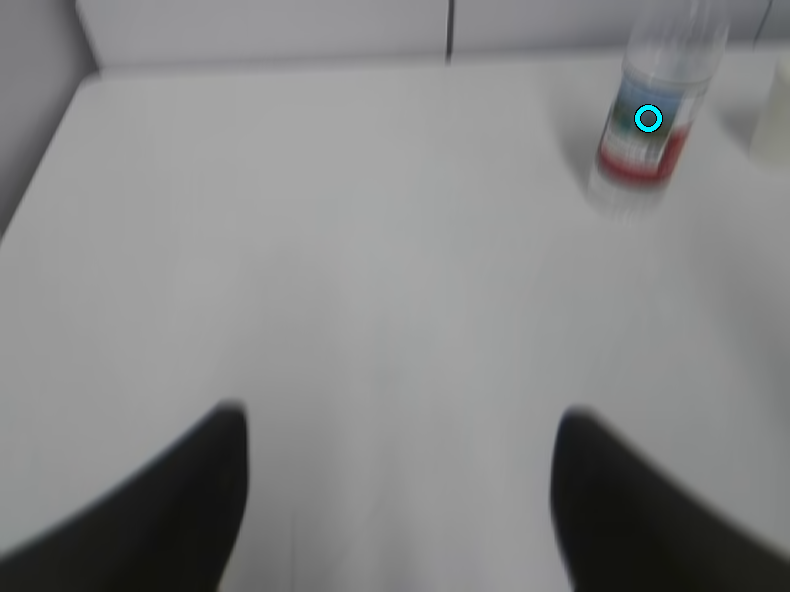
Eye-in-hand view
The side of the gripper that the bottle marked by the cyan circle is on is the right.
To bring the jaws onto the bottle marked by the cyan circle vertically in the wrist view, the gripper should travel 0.024m up.
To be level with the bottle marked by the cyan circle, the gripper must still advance 0.346m.
